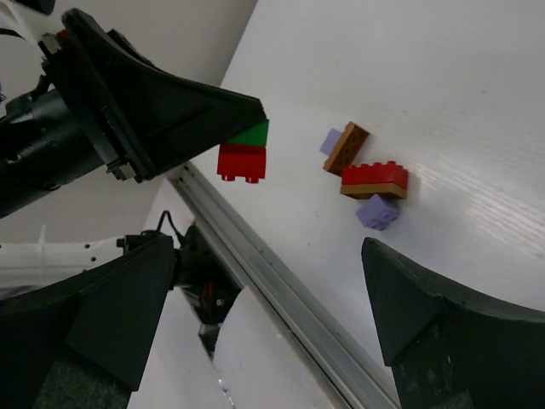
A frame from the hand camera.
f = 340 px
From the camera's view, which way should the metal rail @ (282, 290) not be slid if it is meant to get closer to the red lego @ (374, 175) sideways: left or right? Left
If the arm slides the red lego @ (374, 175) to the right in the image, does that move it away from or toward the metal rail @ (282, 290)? Away from
